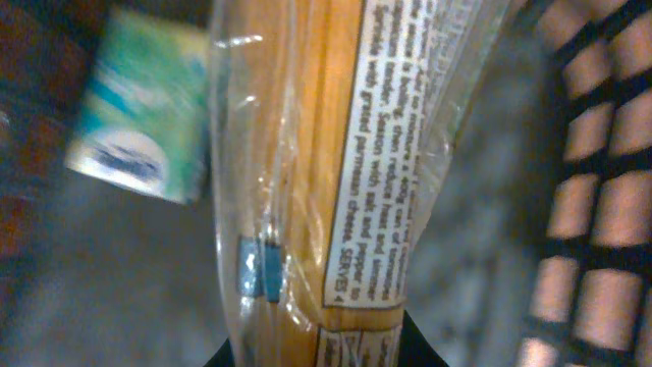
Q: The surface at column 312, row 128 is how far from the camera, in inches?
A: Around 2.5 inches.
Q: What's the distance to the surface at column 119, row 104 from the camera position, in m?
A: Around 0.152 meters.
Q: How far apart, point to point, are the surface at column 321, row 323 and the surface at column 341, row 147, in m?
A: Around 0.035 meters.
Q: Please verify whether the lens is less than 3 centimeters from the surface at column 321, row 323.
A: No.
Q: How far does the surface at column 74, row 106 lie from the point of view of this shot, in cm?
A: Around 15.2 centimeters.
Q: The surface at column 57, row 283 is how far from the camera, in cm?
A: Around 16.5 centimeters.
